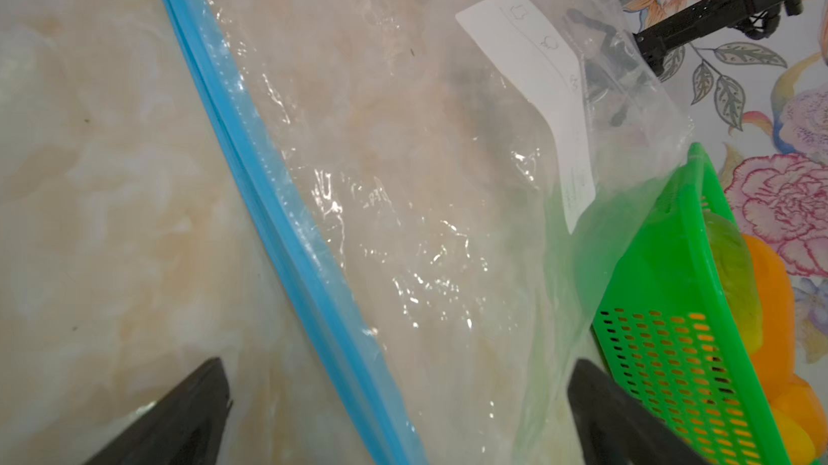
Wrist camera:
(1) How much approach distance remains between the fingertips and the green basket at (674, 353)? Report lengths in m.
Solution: about 0.106 metres
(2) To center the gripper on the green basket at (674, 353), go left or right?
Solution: right
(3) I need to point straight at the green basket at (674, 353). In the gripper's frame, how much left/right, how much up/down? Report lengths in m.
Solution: right by 0.192 metres, down by 0.116 metres
